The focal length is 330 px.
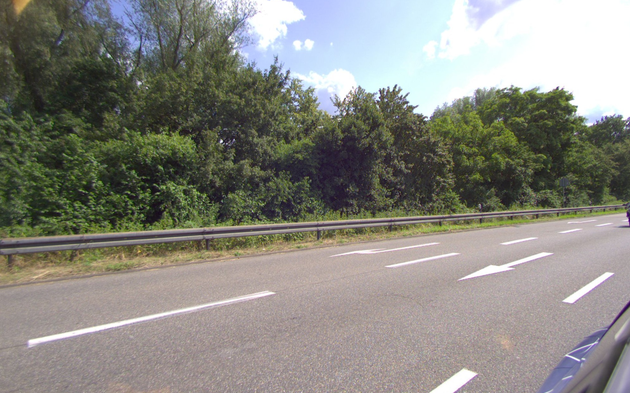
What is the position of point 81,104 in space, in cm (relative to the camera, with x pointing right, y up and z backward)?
(-1387, 524, -1943)

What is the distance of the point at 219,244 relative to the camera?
10.1m

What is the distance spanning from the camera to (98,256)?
25.6ft

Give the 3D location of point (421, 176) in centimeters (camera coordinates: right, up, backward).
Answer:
(701, 128, -2189)

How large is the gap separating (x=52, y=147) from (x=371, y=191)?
1618 centimetres

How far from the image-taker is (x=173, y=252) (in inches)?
350

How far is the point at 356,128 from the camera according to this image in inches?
652

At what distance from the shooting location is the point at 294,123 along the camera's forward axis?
22849 millimetres

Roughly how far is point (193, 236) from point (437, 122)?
86.4 ft

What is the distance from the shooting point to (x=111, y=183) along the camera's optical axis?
37.1ft

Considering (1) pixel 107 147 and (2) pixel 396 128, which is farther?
(2) pixel 396 128

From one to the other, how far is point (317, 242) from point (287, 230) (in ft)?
3.86

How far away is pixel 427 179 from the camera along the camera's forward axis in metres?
22.0

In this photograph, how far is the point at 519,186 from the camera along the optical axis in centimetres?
3091

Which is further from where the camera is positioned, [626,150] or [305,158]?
[626,150]

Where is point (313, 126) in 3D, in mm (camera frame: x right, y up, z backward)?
(-129, 4622, -22506)

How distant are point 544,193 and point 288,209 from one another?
29.4m

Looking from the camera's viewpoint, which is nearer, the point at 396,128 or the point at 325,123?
the point at 325,123

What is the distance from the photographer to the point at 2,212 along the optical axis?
10203 millimetres

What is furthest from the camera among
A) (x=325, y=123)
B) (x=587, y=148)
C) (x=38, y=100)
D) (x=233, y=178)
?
(x=587, y=148)

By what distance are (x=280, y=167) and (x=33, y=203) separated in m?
10.0

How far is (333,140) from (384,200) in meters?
6.00

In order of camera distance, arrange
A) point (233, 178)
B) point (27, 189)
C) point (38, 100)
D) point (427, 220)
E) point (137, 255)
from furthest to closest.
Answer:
point (38, 100), point (427, 220), point (233, 178), point (27, 189), point (137, 255)
